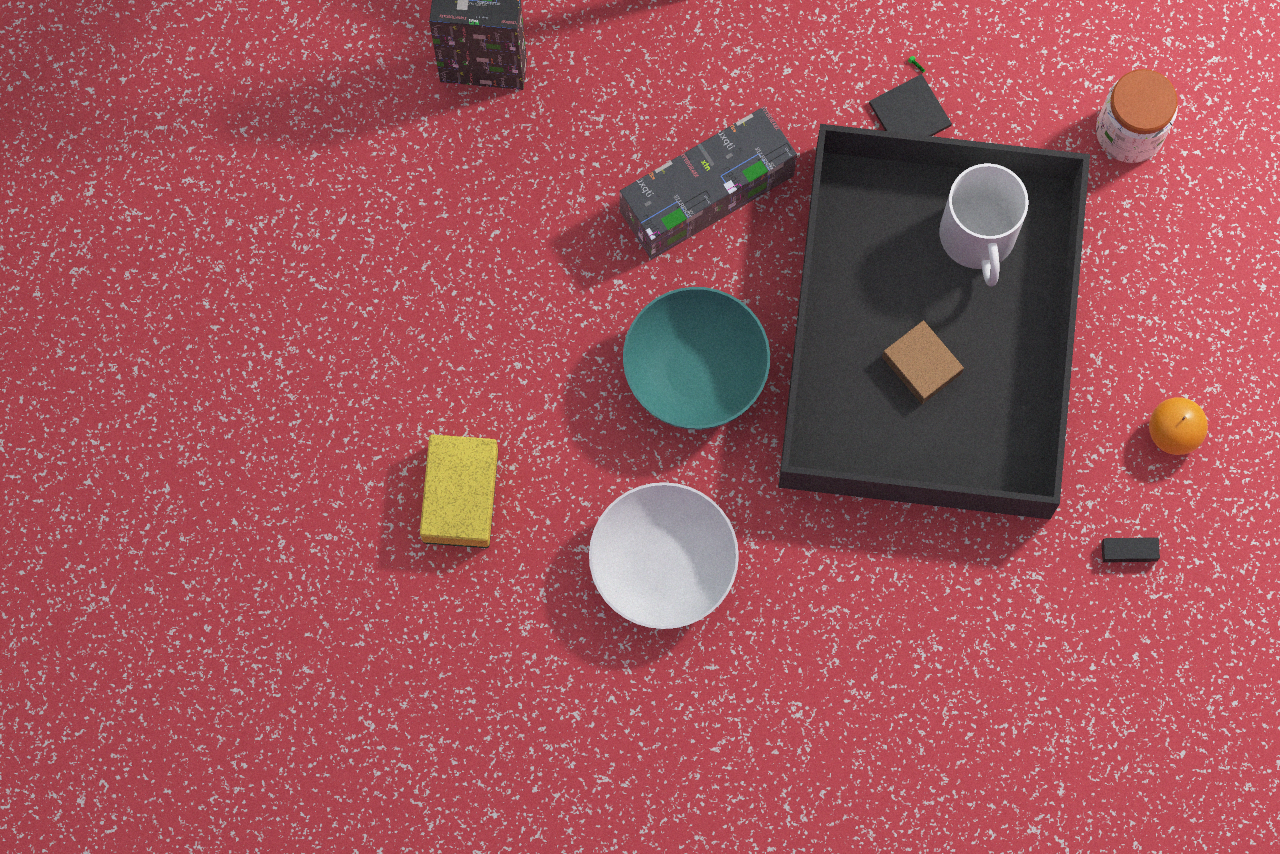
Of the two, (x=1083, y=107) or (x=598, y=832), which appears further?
(x=1083, y=107)

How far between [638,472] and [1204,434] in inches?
24.37

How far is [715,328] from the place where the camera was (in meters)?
3.240

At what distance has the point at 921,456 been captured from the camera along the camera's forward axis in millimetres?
3212

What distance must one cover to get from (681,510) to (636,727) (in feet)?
0.793

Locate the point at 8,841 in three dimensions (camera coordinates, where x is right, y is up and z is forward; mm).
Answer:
(-673, -442, 3109)

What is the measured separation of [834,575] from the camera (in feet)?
10.438

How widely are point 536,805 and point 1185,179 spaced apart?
3.329ft

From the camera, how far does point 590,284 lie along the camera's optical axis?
128.58 inches

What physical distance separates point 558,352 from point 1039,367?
535 millimetres

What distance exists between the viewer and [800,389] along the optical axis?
323.2 centimetres

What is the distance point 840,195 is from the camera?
328.9 centimetres

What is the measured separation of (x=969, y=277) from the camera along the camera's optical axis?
3.265 meters

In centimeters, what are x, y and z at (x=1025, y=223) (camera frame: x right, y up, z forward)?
(43.4, 22.9, 328.1)

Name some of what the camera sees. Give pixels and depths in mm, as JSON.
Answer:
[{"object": "box", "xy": [707, 182], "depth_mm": 3219}, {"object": "bowl", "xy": [696, 358], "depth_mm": 3240}]

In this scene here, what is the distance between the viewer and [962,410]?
126.99 inches
